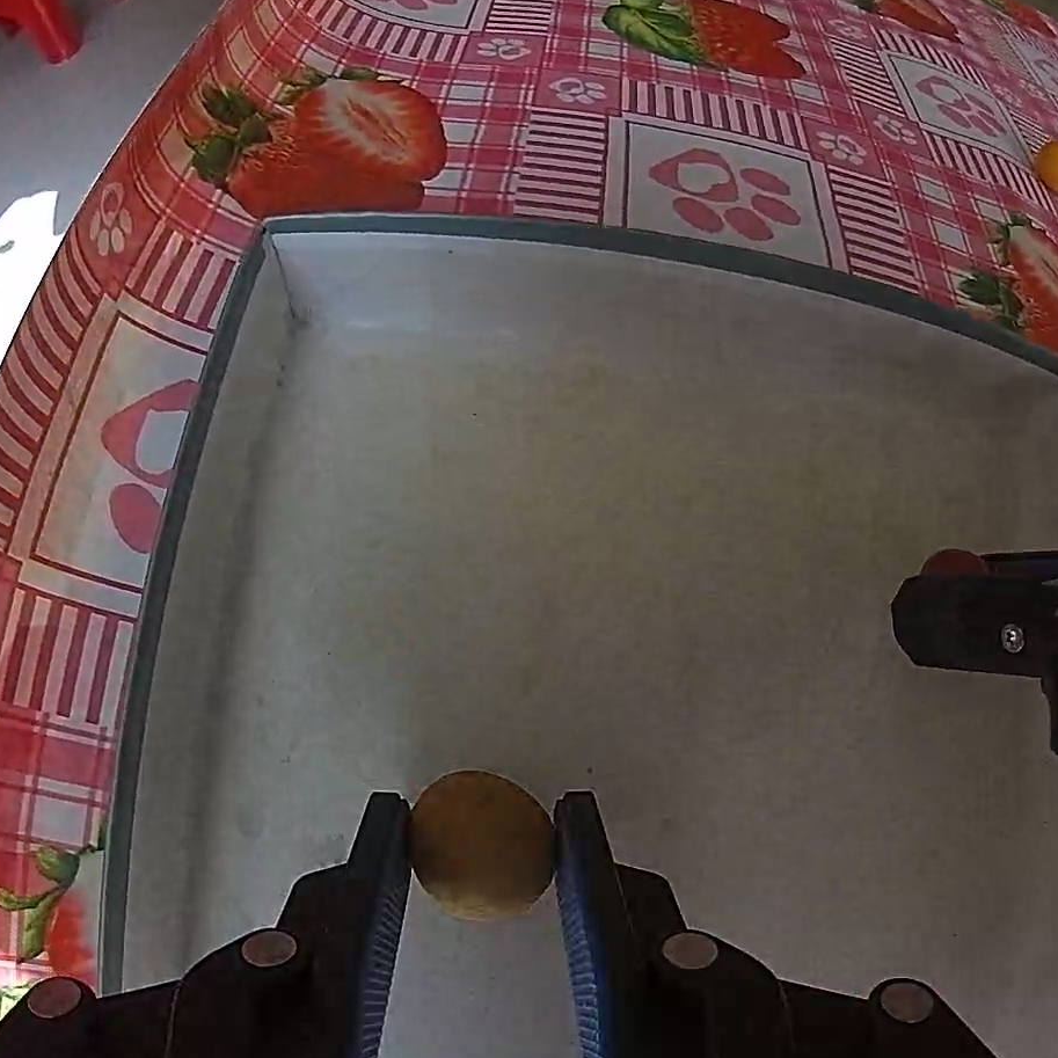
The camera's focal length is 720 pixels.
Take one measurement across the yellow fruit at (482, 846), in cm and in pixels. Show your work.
Actual size: about 2.6 cm
Opposite edges: (482, 771), (482, 918)
Size in pixels = 918 - 771 = 147 px
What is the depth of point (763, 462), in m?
0.154
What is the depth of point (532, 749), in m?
0.140
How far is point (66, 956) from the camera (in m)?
0.122
